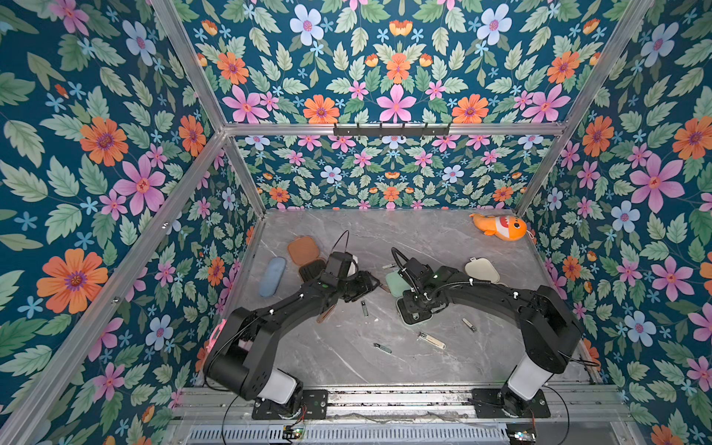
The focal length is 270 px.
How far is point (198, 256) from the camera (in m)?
0.867
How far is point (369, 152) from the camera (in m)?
1.048
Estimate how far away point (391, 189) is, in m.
1.174
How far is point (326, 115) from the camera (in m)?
0.923
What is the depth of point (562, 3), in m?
0.695
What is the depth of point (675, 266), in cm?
62.5
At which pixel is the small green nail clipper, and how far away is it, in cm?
(383, 348), 85.1 cm
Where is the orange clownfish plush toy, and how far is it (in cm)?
(505, 227), 105.7 cm
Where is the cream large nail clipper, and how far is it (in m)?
(424, 336), 0.867 m
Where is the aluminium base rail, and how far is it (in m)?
(190, 404), 0.769 m
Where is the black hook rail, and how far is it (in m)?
(380, 131), 0.940 m
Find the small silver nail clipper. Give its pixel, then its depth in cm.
(470, 325), 89.2 cm
